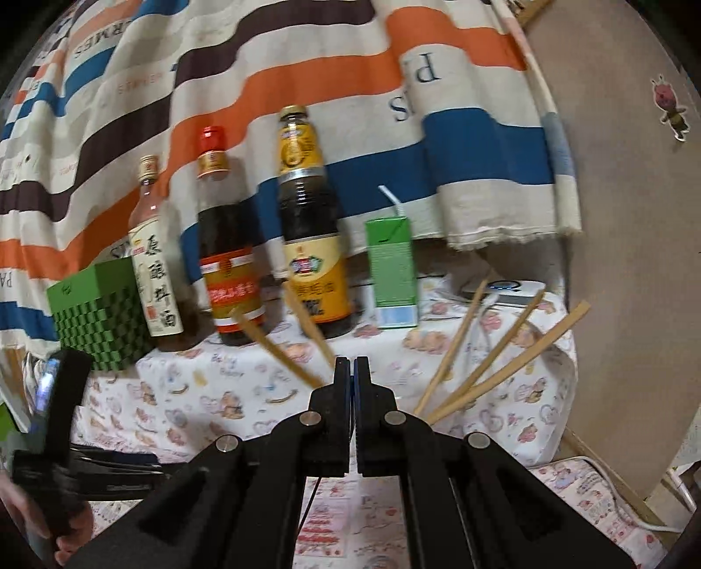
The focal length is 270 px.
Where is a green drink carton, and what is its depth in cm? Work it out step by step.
Location: (391, 272)
Endpoints: (368, 260), (413, 254)
Apparent span = sqrt((413 - 368)^2 + (260 - 254)^2) = 45 px
True span ≈ 4.2 cm
Distance from the camera = focal length * true span / apparent span = 270 * 4.2 / 45 = 25.2 cm
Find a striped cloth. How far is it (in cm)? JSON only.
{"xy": [351, 88], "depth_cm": 24.7}
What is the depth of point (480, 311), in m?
0.252
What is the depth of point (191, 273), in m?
0.298
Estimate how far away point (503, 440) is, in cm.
25.0
